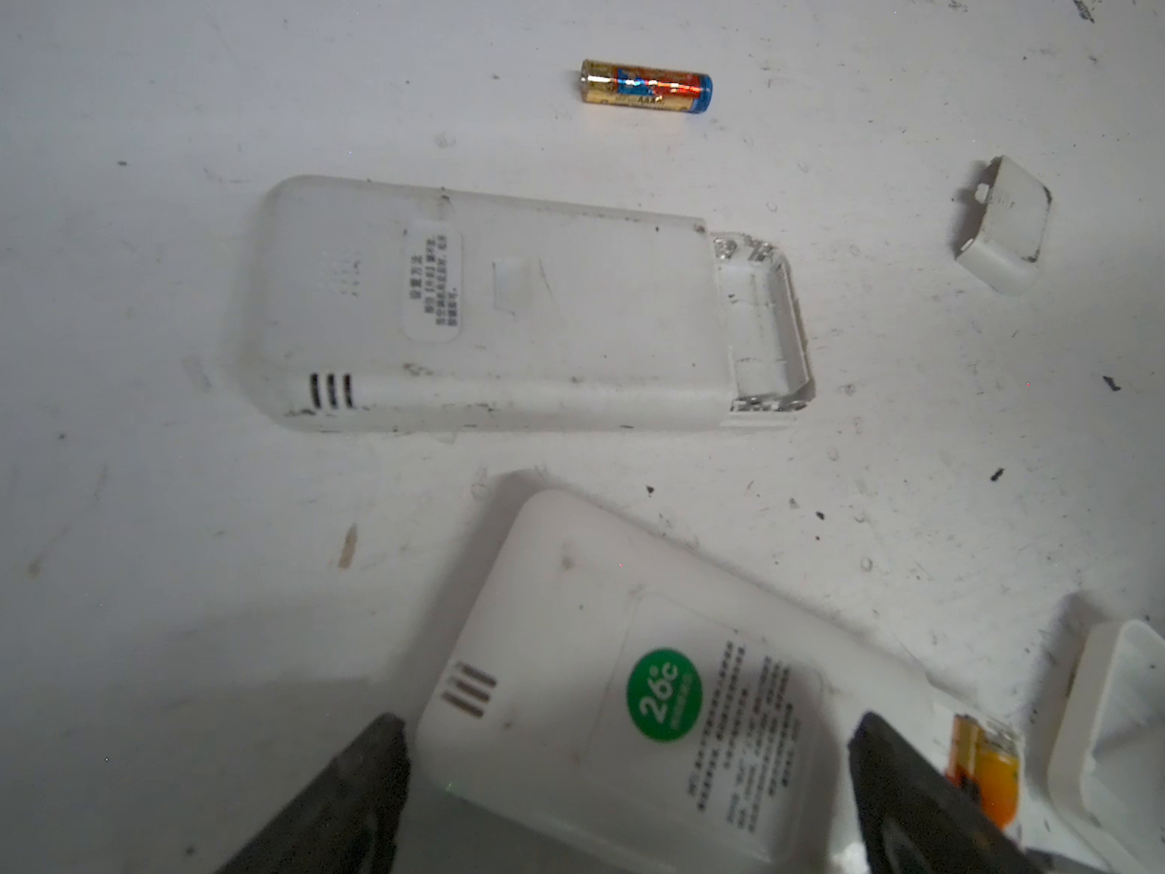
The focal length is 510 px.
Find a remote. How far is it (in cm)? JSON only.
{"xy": [570, 601], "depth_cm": 9.8}
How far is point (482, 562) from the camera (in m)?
0.112
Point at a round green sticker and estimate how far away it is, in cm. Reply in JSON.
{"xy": [665, 692], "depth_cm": 9.6}
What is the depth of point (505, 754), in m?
0.088
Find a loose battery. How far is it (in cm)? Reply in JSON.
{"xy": [646, 81], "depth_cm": 15.8}
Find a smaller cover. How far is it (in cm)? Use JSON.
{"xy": [1006, 225], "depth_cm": 18.0}
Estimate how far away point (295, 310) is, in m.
0.102
